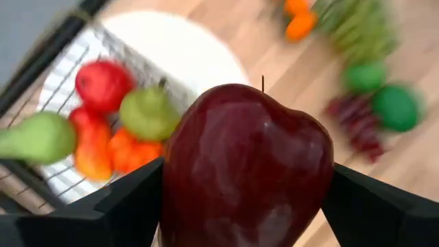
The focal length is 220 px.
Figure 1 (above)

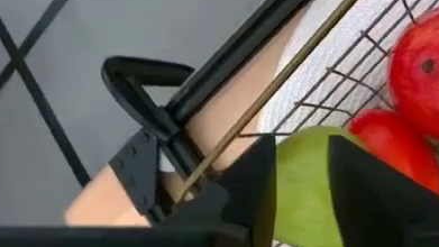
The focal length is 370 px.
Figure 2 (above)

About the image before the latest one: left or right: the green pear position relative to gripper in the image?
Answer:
left
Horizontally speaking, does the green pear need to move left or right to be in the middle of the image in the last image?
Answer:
left
